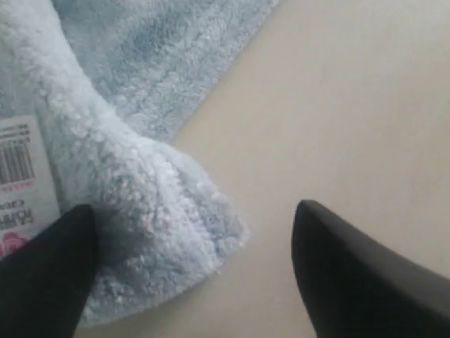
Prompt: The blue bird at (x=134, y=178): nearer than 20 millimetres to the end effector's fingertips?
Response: no blue bird in view

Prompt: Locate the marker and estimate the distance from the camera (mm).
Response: not in view

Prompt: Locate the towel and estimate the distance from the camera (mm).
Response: (x=140, y=162), 117 millimetres

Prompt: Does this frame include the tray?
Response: no

